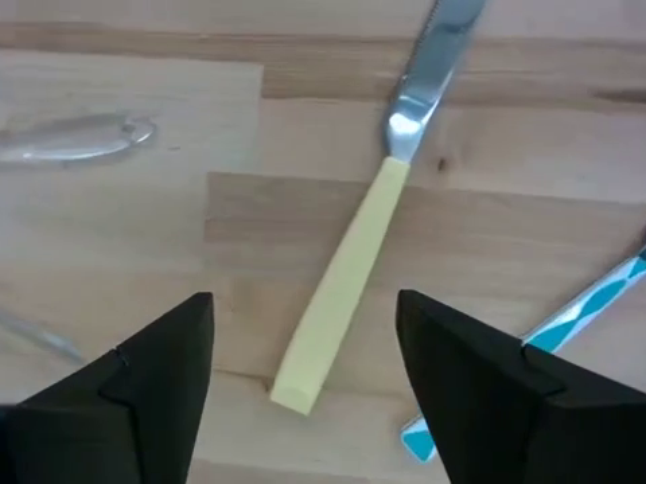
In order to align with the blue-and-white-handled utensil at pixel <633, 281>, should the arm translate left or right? right
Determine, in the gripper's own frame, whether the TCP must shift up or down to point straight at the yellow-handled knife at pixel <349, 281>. down
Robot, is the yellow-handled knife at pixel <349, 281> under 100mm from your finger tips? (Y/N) Y
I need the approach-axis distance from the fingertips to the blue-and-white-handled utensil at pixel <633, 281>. 58mm
